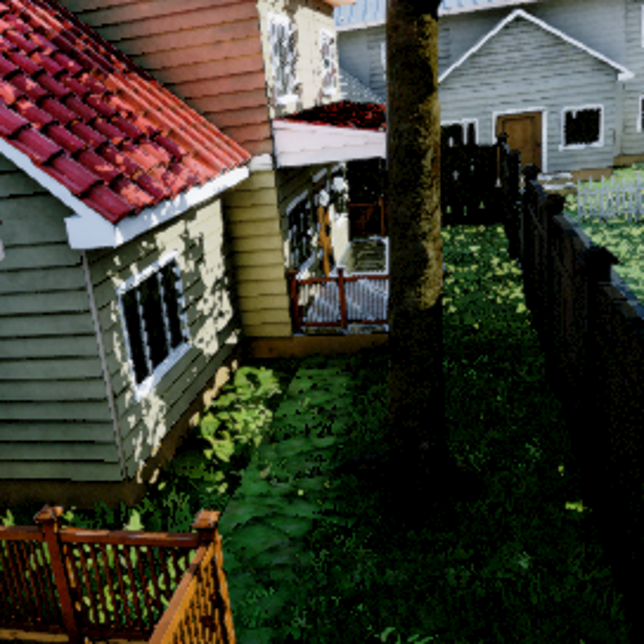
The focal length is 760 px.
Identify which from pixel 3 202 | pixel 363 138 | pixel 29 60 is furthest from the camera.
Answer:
pixel 363 138

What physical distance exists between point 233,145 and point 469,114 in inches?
698

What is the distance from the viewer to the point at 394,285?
7458 millimetres

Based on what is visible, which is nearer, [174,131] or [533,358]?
[174,131]

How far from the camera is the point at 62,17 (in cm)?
1107

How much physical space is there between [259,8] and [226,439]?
251 inches

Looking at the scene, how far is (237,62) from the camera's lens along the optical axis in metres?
11.6

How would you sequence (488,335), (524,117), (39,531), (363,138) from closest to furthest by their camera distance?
1. (39,531)
2. (363,138)
3. (488,335)
4. (524,117)

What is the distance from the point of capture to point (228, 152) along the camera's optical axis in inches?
441

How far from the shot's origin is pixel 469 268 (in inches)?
679

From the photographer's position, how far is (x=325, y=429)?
10.0 m

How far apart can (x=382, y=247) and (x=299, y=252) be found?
17.9ft

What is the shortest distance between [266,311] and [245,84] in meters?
3.64

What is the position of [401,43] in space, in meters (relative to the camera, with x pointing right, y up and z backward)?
(0.65, 2.41, -6.82)

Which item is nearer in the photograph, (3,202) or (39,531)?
(39,531)

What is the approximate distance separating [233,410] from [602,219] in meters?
15.0

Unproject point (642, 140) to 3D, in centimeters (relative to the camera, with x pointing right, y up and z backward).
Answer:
(1158, 661, -2987)

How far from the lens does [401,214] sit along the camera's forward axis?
23.7ft

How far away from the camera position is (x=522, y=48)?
26.7m

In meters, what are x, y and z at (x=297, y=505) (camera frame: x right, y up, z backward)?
(-0.30, -2.00, -8.21)

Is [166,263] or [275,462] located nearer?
[275,462]

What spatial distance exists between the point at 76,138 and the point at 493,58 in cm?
2201

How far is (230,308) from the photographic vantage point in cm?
1240
